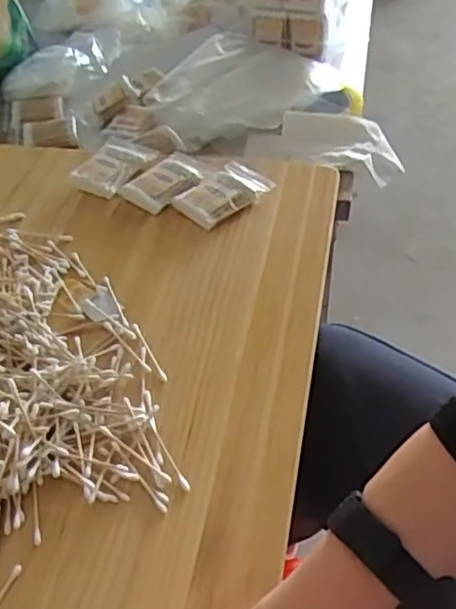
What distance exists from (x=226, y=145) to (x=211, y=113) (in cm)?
4.8

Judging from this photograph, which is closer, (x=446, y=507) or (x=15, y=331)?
(x=446, y=507)

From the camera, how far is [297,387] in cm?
54.3

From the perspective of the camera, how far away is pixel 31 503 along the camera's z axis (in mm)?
470

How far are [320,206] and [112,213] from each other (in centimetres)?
22.2

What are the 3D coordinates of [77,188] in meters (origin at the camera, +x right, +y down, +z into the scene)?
(-0.166, -0.126, 0.737)

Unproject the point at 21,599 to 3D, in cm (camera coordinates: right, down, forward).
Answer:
(-13.9, 19.8, 42.1)

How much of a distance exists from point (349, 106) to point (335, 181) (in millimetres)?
199

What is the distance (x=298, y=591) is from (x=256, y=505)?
0.120 metres

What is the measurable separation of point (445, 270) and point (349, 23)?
0.503 metres

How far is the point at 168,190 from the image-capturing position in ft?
2.333

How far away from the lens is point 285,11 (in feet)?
3.214

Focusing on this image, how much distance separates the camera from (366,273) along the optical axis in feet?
4.358

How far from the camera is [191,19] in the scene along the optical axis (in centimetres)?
109.6

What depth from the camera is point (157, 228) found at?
2.305ft

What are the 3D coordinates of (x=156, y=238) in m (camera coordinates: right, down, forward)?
(-0.075, -0.067, 0.693)

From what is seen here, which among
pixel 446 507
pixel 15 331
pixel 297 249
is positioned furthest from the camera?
pixel 297 249

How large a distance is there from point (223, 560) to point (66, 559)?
11.1cm

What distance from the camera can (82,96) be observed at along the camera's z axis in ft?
3.175

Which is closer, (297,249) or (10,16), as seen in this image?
(297,249)

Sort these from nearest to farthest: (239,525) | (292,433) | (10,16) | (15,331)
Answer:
(239,525) → (292,433) → (15,331) → (10,16)

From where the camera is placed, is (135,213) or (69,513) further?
(135,213)

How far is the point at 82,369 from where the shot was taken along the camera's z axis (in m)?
0.541
